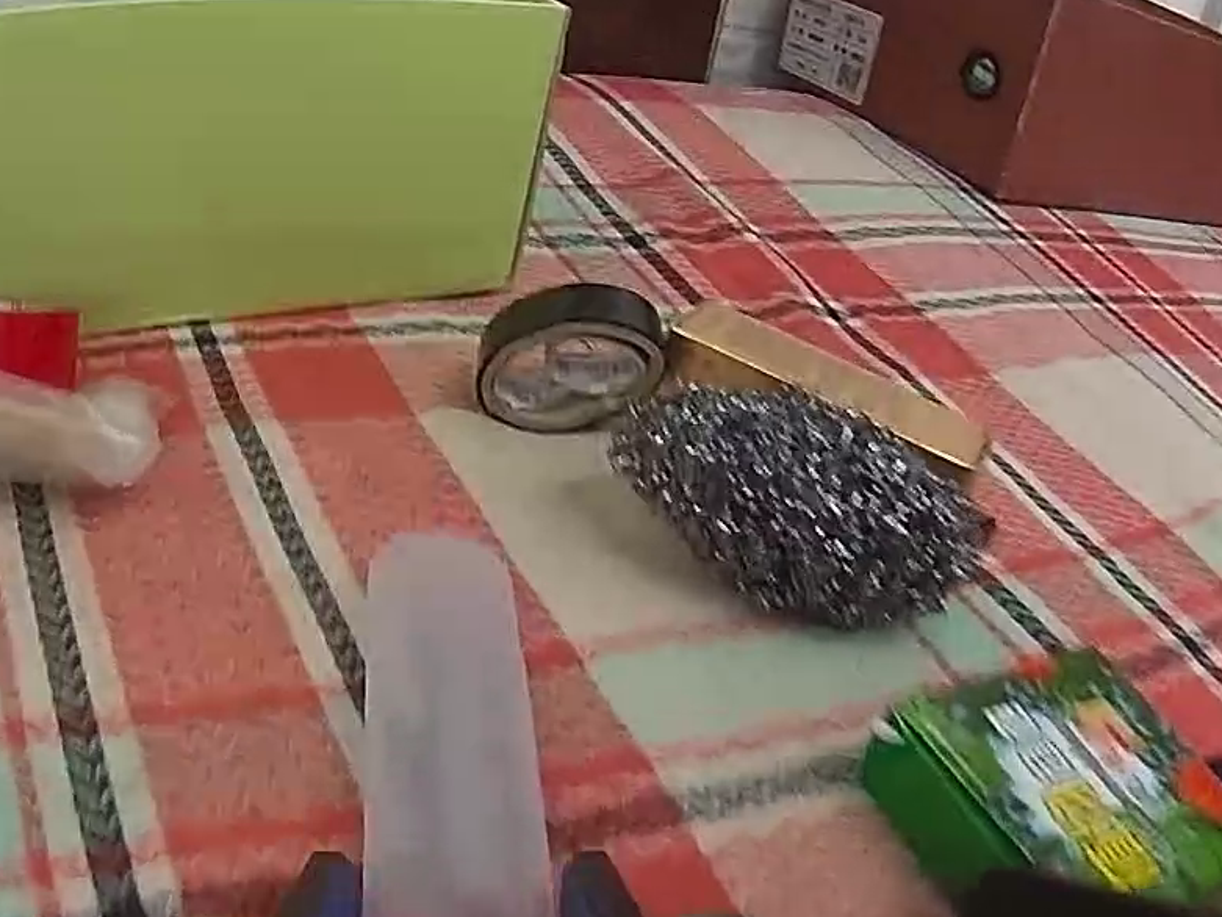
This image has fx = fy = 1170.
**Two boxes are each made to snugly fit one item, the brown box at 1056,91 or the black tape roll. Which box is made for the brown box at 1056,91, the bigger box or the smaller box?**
the bigger box

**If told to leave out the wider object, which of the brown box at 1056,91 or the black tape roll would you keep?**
the black tape roll

